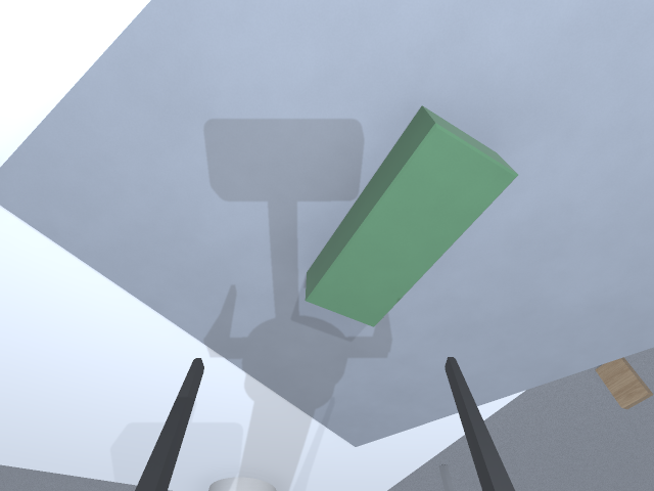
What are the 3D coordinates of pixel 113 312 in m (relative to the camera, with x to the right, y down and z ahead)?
(-0.163, 0.051, 0.274)

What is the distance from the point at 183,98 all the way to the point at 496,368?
0.318 m

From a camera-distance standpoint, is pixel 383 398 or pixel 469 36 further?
pixel 383 398

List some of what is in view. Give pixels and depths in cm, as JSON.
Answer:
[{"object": "block", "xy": [406, 218], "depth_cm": 18.7}]

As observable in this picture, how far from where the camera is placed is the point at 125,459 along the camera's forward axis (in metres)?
0.423

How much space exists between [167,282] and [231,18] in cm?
17.2

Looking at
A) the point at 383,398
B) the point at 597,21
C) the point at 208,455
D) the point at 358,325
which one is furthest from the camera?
the point at 208,455

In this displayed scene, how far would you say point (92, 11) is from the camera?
0.159 metres

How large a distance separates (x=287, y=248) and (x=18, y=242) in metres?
0.176

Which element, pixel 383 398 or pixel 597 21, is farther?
pixel 383 398

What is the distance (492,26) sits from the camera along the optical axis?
0.161 m

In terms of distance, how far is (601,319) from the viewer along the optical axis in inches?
11.00

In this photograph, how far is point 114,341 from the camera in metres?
0.294

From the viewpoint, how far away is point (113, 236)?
0.228m

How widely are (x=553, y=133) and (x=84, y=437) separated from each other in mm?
510

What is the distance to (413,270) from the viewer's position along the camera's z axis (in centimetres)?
20.9

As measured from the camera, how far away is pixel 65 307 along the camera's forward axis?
10.64 inches

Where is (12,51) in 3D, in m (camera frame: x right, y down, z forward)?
(-0.148, -0.091, 0.168)
